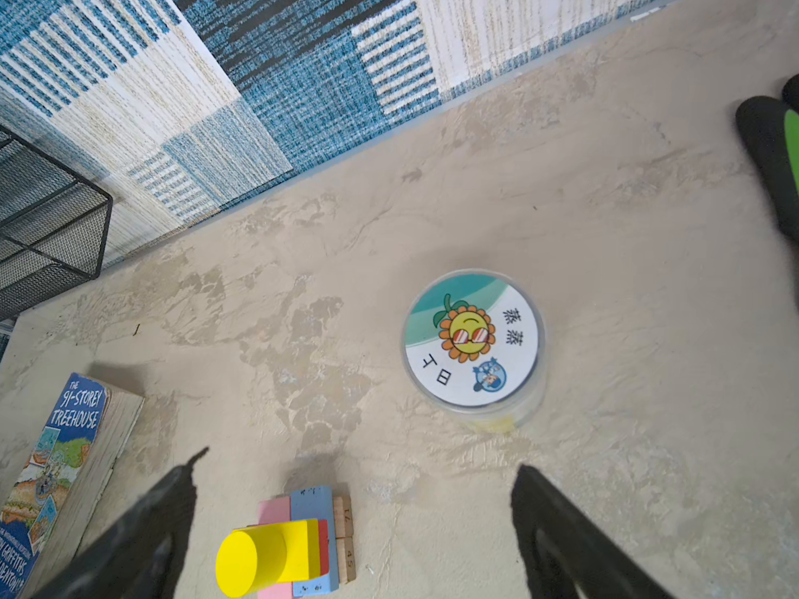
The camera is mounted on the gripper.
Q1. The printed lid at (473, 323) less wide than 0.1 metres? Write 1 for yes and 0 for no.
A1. 1

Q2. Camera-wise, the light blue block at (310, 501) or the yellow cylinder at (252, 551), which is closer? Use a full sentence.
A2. From the camera's viewpoint, the closer of the light blue block at (310, 501) and the yellow cylinder at (252, 551) is the yellow cylinder.

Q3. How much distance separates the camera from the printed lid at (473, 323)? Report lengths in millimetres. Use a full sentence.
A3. From the lens, the printed lid at (473, 323) is about 216 millimetres away.

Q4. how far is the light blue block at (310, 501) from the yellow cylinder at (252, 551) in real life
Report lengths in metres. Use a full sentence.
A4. The yellow cylinder at (252, 551) and the light blue block at (310, 501) sit about 0.064 metres from each other.

